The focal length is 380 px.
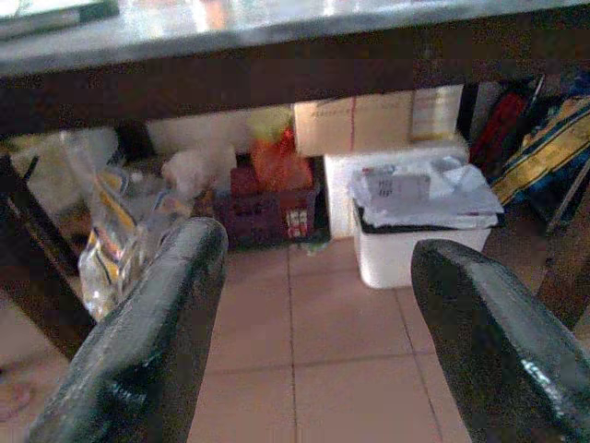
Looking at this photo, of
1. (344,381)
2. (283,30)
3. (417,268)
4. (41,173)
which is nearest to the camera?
(417,268)

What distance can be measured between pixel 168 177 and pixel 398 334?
2.397 feet

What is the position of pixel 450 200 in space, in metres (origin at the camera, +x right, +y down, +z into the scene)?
(0.362, -0.041, 0.879)

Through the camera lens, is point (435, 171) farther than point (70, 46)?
Yes

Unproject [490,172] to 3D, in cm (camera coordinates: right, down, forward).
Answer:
(52.6, -12.5, 100.8)

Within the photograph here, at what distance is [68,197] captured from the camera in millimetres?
1096

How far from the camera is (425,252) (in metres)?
0.100

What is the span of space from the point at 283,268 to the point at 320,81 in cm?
75.2

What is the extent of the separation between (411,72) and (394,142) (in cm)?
58.3

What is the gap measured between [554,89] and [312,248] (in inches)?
33.11

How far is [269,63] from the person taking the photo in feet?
1.345

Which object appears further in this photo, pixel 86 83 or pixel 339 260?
pixel 339 260

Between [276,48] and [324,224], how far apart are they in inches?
32.30

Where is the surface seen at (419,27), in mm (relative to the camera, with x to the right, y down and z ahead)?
(128, -198, 387)

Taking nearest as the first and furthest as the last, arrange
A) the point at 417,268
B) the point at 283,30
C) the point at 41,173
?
the point at 417,268 < the point at 283,30 < the point at 41,173

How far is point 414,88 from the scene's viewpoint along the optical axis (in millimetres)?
457

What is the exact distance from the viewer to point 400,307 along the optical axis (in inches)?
37.89

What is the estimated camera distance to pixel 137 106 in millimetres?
448

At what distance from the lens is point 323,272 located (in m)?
1.088

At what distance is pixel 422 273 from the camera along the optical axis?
0.335 ft

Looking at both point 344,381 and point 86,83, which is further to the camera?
point 344,381

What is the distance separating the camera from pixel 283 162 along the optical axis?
104.4cm

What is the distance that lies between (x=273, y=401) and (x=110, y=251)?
587mm
